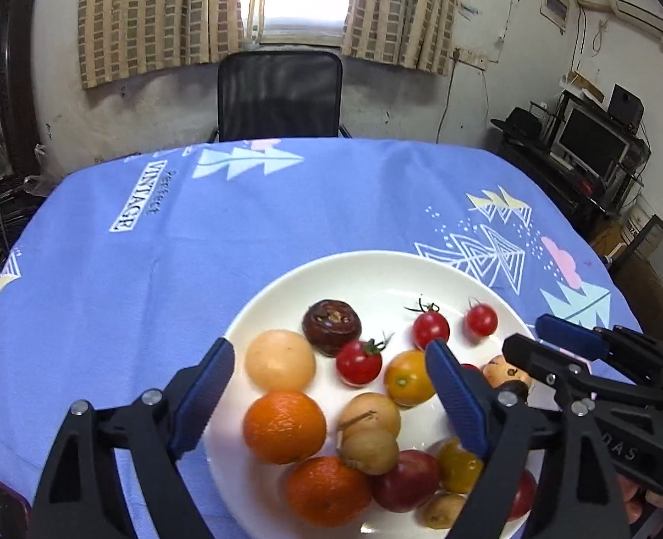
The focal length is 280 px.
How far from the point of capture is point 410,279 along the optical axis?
23.2 cm

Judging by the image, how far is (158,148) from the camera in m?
0.973

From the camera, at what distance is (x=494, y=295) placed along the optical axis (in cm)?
21.6

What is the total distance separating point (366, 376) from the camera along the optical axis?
0.170 m

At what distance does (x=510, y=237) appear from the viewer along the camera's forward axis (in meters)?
0.319

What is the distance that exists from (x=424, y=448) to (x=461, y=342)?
0.095 meters

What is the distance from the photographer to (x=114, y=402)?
144 mm

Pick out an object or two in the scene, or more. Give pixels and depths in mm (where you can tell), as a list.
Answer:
- white plate [374,262]: 230 mm
- motion-blurred red tomato [481,319]: 199 mm
- black chair [278,95]: 790 mm
- stemmed red tomato [358,363]: 169 mm
- monitor [594,138]

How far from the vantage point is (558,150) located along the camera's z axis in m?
1.132

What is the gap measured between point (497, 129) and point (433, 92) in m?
0.474

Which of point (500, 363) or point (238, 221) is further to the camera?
point (238, 221)

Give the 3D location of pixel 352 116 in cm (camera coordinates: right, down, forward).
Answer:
(9.6, -67.6, 111.8)

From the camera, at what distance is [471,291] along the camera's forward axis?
0.224 meters

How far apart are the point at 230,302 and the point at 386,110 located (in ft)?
3.963

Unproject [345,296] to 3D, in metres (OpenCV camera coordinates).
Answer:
(0.011, 0.021, 0.221)

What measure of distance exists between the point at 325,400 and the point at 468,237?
250mm

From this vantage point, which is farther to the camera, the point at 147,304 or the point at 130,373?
the point at 147,304

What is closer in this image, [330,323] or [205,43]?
[330,323]
